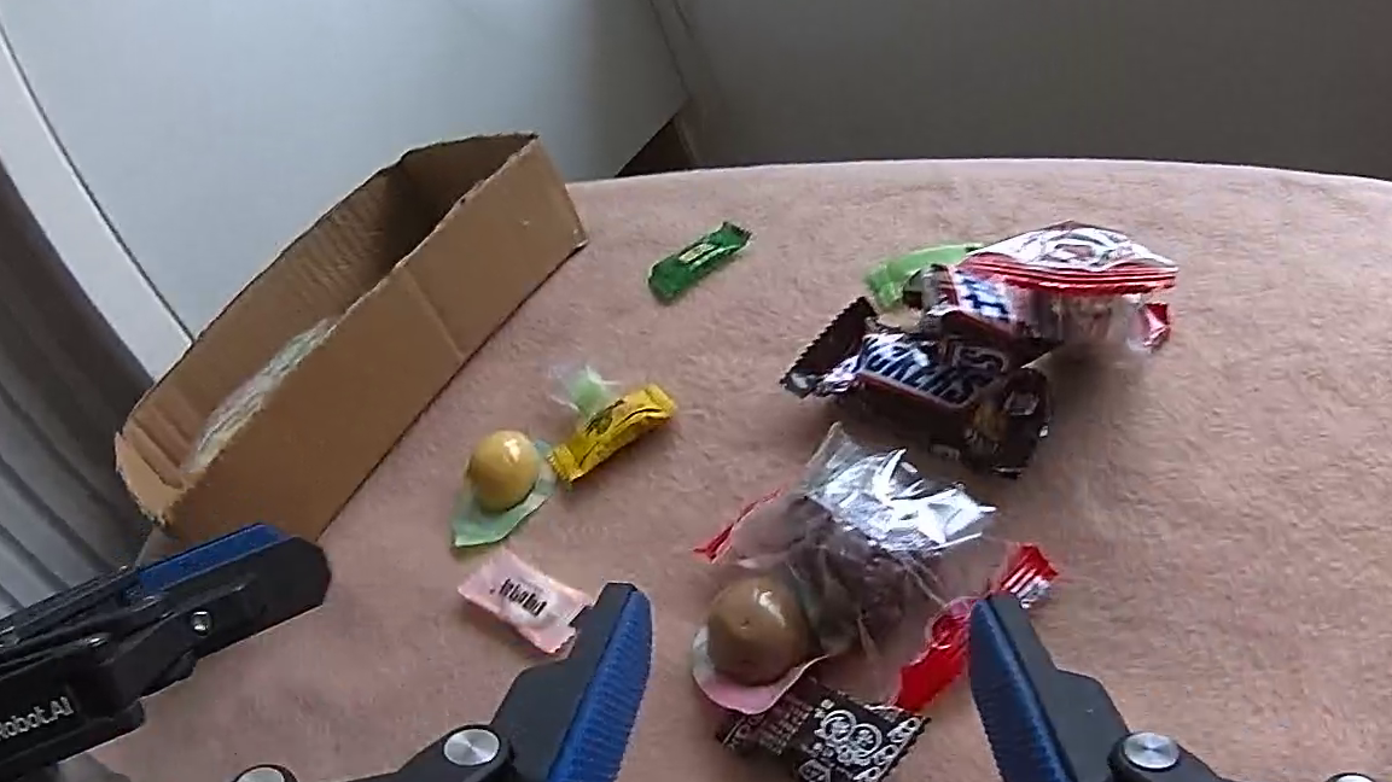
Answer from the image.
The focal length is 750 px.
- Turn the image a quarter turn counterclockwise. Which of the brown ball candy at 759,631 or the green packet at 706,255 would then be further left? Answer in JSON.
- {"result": "the green packet"}
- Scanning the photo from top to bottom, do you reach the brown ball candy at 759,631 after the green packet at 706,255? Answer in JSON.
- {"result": "yes"}
